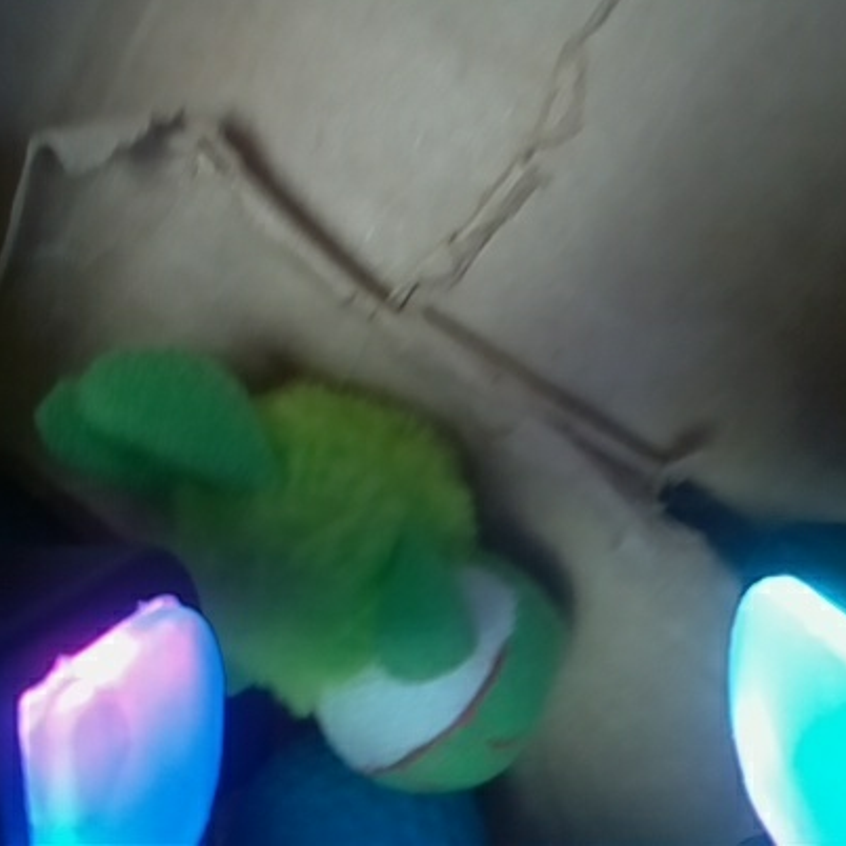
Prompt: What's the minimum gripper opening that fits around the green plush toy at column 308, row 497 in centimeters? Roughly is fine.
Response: 4

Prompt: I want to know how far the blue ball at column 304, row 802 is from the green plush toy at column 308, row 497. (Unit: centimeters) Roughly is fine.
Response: 5

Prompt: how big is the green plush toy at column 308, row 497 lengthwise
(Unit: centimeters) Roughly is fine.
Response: 7

